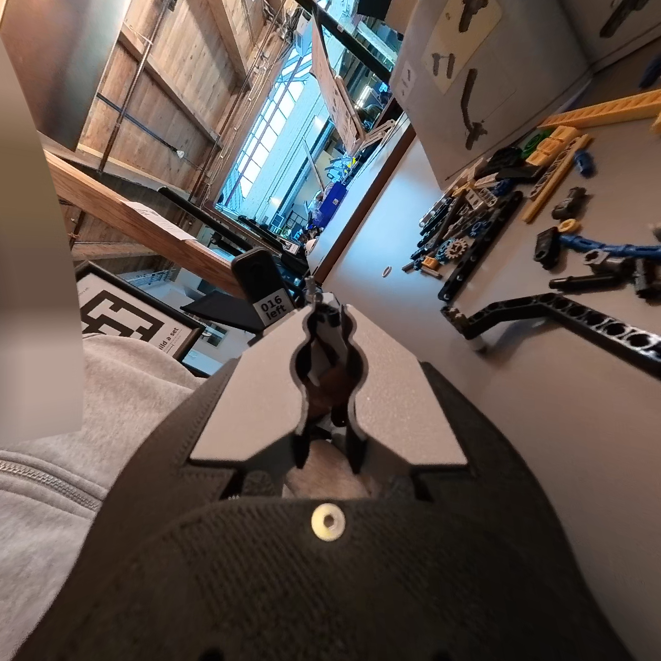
distance from camera to the spot at pixel (574, 261) - 13.1 centimetres.
d(the spot at pixel (423, 412), the spot at pixel (574, 261)) - 11.8 centimetres.
distance from camera to the spot at pixel (647, 309) - 9.6 centimetres.
